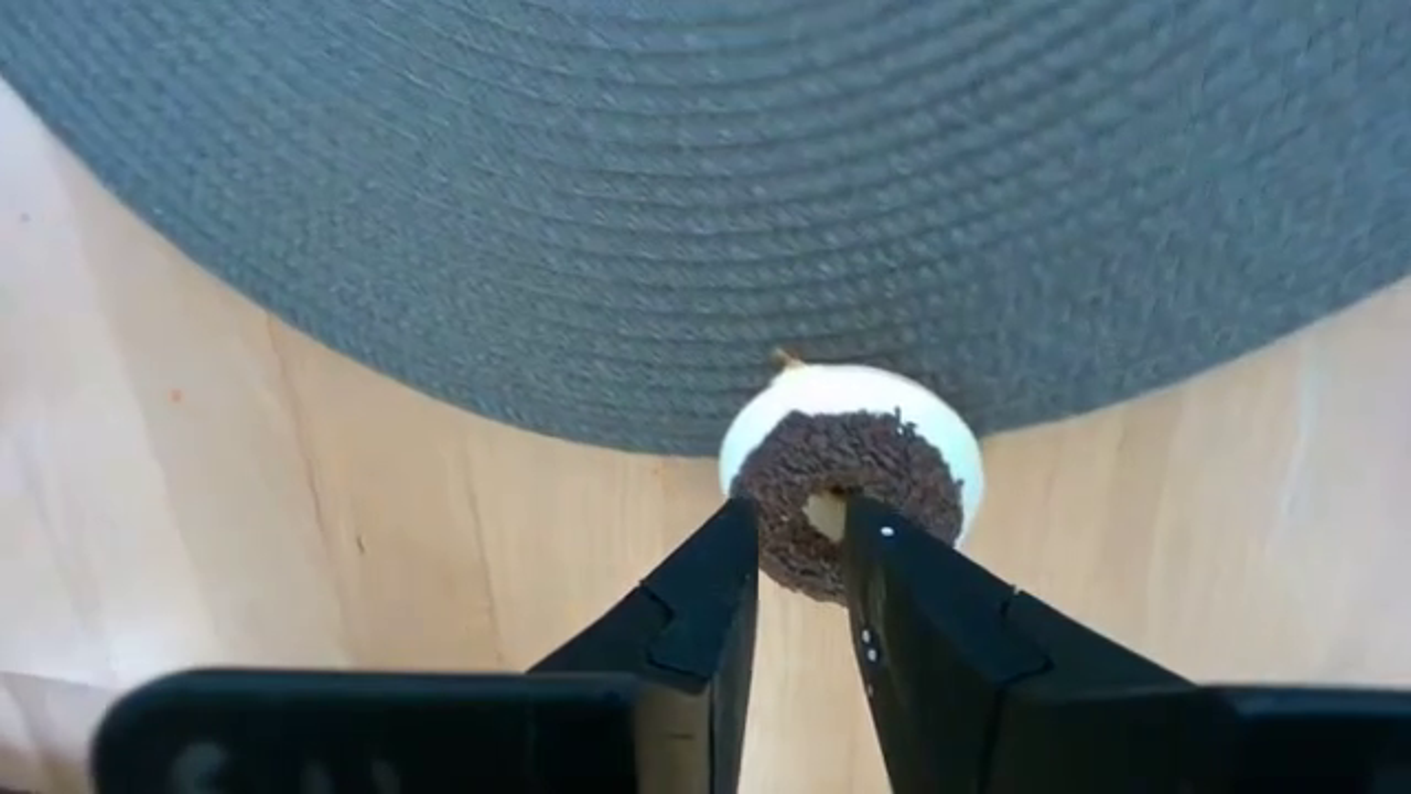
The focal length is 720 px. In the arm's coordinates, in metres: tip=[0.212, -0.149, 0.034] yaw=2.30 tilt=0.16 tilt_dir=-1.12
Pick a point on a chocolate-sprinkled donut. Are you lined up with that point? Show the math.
Chocolate-sprinkled donut: at (856, 479)
Where the gripper would land: (786, 474)
Error right in the image ≈ 0.013 m
Error up in the image ≈ -0.001 m
Image right, in the arm's axes = (cos(yaw), sin(yaw)) = (cos(2.30), sin(2.30)) = (-0.666, 0.746)
Image up, in the arm's axes = (-sin(yaw), cos(yaw)) = (-0.746, -0.666)
Move = error right × image right + error up × image up = 0.013 × (-0.666, 0.746) + (-0.001) × (-0.746, -0.666) = (-0.008, 0.010) m
Goal = tip + move = (0.212, -0.149) + (-0.008, 0.010) = (0.204, -0.139) m
Distance to move = √((-0.008)² + 0.010²) = 0.013 m
Lined up (within 0.02 m)? 0.013 < 0.02, so yes
